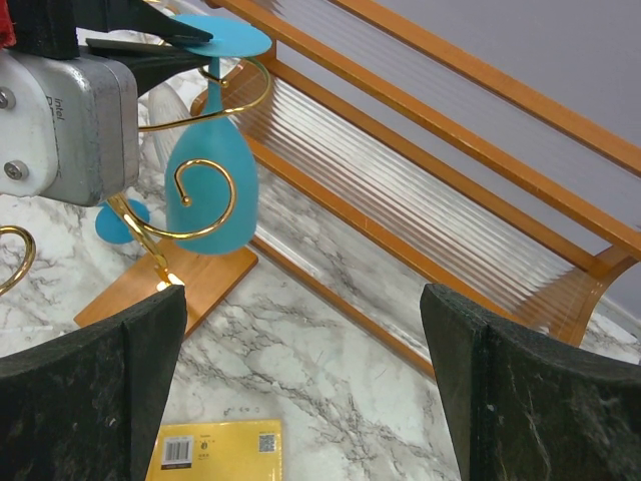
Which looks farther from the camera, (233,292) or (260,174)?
(260,174)

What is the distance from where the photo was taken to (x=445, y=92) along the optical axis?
38.3 centimetres

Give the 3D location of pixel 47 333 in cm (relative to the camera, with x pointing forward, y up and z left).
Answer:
(49.3, -11.5, 34.7)

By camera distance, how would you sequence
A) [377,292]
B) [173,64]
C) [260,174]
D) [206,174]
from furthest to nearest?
[260,174] > [377,292] > [206,174] > [173,64]

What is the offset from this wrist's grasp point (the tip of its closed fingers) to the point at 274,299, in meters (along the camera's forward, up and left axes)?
(0.396, -0.060, 0.059)

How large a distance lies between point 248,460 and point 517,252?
18.81 inches

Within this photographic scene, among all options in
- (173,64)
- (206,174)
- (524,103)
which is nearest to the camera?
(173,64)

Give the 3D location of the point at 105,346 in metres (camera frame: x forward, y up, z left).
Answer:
(0.092, -0.024, 0.051)

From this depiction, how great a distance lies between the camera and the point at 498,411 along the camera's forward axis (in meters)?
0.09

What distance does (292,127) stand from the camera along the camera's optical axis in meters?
0.66

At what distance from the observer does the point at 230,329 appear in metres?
0.52

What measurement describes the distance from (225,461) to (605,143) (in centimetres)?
49.5

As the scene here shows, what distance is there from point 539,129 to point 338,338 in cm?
33.9

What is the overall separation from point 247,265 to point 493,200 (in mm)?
325

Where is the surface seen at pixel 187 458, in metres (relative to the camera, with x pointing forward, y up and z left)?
(0.437, -0.242, 0.151)

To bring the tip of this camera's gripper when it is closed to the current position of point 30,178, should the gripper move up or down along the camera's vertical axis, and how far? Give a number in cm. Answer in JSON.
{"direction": "up", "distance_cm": 3.7}

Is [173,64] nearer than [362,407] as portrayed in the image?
Yes

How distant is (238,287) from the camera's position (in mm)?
547

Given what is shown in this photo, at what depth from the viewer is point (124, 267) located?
54.2cm

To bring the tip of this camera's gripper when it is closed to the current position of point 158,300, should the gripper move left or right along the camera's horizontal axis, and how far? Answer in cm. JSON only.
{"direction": "left", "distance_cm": 4.5}

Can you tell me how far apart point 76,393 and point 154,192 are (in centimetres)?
56.9

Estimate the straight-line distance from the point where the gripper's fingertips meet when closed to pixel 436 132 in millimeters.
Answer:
230

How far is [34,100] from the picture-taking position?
0.336 feet

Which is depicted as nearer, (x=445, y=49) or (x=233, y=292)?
(x=445, y=49)

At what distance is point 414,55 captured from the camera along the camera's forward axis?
1.251 feet

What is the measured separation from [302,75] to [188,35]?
0.32 m

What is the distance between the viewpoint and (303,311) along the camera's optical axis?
21.37 inches
